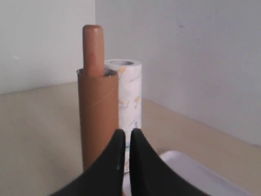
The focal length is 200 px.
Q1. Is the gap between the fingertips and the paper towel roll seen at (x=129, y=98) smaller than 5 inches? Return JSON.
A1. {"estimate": false}

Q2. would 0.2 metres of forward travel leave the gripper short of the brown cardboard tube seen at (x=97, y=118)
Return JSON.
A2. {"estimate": false}

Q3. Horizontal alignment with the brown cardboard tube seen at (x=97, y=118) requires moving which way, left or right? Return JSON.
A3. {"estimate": "left"}

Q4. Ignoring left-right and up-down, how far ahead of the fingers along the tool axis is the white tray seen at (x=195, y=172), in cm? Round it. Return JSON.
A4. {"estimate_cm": 27}

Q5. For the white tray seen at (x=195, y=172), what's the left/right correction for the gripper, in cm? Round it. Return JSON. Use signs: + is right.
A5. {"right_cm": 15}

